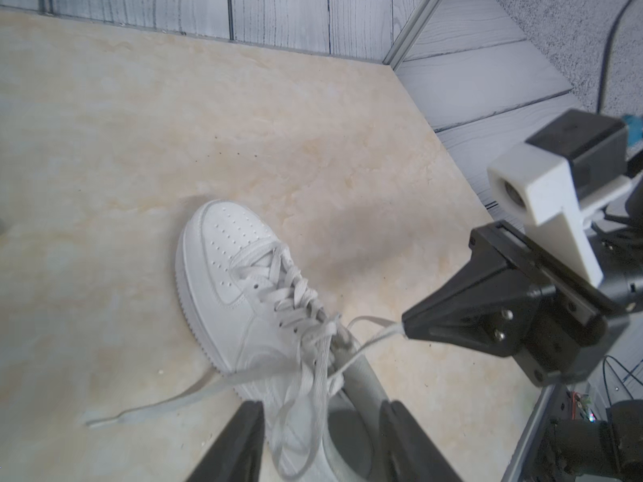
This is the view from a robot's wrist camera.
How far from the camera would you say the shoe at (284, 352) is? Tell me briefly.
Looks like 0.192 meters.
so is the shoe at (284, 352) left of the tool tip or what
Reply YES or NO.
YES
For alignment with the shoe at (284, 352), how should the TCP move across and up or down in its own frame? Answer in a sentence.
It's 0.021 meters left and 0.056 meters down.
